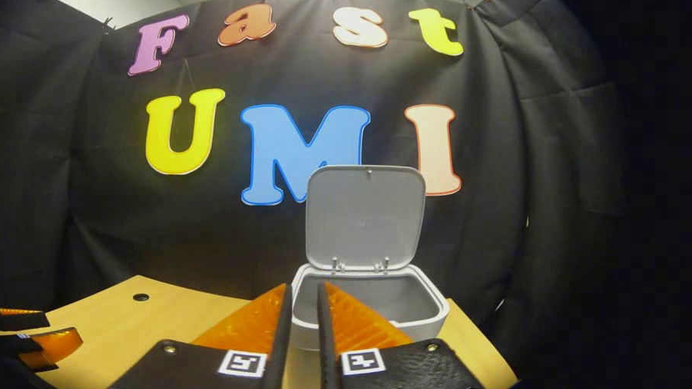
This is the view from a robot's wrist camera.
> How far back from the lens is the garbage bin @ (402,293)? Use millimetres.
roughly 414 mm
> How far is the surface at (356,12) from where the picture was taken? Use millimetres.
roughly 630 mm
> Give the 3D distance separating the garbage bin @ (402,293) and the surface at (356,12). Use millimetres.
roughly 940 mm
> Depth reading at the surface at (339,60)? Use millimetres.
roughly 623 mm
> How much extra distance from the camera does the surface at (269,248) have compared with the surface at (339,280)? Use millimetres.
roughly 209 mm
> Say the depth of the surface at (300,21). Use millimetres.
roughly 603 mm
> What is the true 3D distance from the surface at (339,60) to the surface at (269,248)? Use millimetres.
roughly 641 mm
